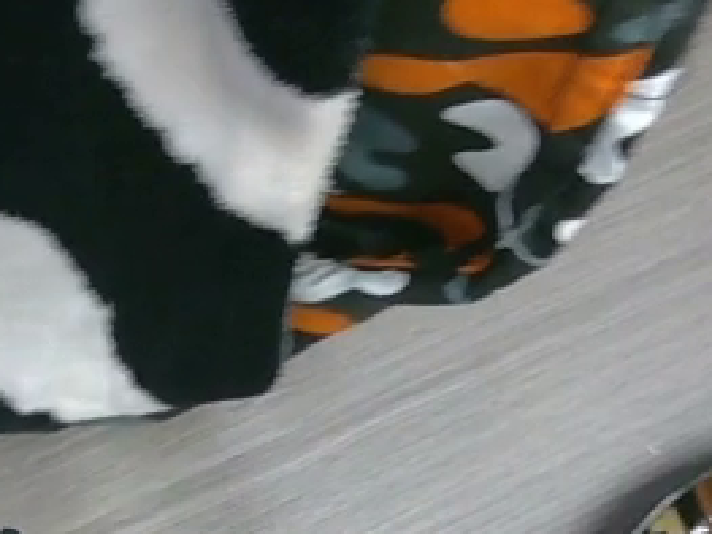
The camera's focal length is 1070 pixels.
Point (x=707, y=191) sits 408 mm from the camera.
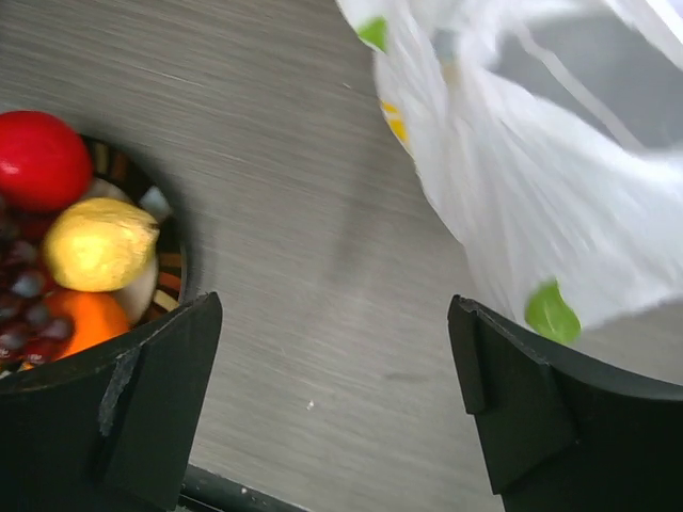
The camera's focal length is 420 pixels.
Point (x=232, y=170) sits 368 mm from the camera.
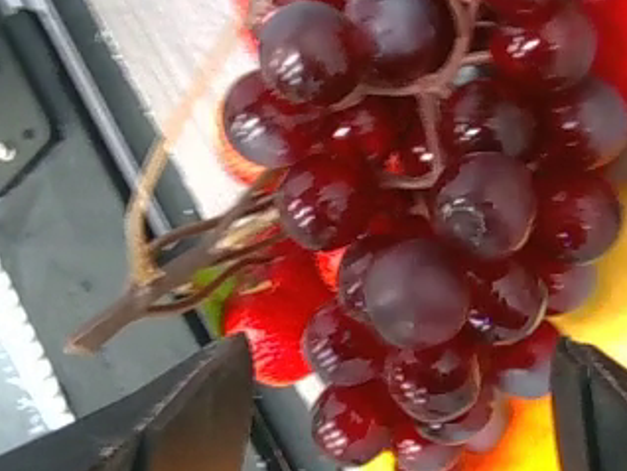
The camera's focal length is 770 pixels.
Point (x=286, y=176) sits 167 mm from the camera.
